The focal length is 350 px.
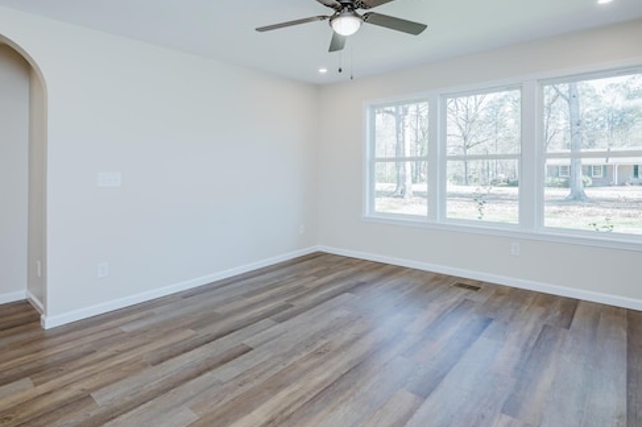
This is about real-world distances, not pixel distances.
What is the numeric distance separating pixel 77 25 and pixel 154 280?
8.29ft

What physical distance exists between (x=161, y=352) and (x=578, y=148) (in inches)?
168

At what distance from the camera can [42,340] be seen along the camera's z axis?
299 cm

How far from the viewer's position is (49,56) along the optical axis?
3112 mm

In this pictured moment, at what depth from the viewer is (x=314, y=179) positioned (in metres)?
5.76

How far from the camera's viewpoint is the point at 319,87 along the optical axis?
5.63 m

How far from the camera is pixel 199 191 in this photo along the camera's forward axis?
4244 millimetres

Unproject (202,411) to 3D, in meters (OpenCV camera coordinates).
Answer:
(-0.65, 1.10, 2.06)

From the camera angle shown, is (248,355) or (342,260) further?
(342,260)

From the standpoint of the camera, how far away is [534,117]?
3.68 m

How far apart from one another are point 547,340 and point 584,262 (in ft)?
4.19

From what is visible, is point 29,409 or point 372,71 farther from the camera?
point 372,71

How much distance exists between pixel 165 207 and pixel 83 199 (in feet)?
2.48

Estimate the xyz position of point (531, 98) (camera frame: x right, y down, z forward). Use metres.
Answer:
(2.30, -1.26, 3.67)

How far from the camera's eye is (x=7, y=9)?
9.48ft

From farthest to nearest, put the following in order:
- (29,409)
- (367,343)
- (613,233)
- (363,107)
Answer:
(363,107)
(613,233)
(367,343)
(29,409)

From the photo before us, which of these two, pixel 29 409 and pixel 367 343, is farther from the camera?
pixel 367 343

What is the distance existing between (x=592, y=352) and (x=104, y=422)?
10.5ft

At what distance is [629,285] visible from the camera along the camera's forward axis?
3.24 metres

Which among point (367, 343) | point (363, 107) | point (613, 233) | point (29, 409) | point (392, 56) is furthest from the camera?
point (363, 107)

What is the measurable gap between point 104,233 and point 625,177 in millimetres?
5073

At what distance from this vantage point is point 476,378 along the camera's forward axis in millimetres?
2278

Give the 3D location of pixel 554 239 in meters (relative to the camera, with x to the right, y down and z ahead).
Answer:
(2.50, 0.27, 3.64)
